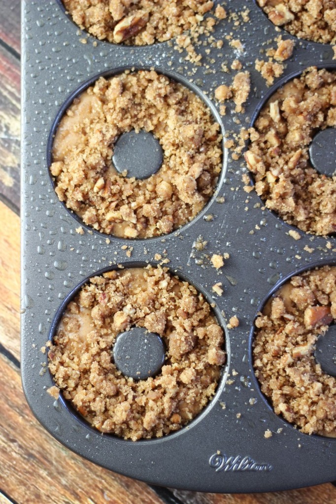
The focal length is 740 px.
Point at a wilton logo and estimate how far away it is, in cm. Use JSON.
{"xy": [236, 463], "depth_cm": 34.1}
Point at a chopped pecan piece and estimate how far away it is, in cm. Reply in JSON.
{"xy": [130, 26], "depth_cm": 35.4}
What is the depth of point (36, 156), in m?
0.352
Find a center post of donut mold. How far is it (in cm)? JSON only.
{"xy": [139, 353], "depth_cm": 34.7}
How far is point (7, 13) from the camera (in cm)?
39.6
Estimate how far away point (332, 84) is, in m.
0.354
